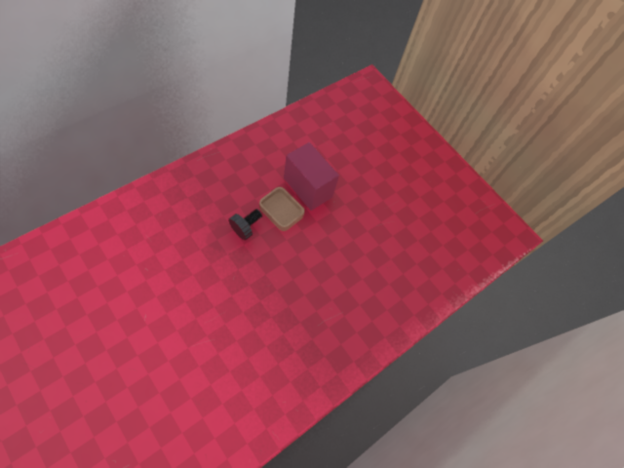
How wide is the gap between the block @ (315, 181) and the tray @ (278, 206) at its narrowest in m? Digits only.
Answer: 0.014
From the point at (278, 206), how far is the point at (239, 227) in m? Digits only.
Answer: 0.102
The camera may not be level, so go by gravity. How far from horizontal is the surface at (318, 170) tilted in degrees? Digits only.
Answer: 0
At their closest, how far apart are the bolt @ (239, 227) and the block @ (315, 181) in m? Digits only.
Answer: 0.088
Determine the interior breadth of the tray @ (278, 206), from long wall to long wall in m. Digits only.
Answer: 0.050
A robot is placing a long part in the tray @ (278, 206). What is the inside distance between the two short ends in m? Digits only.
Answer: 0.066
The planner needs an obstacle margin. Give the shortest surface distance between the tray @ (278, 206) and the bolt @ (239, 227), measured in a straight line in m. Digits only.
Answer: 0.014
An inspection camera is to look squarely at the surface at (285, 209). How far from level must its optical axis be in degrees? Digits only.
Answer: 90
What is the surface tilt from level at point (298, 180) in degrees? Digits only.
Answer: 90
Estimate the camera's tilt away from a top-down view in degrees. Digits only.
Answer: 27
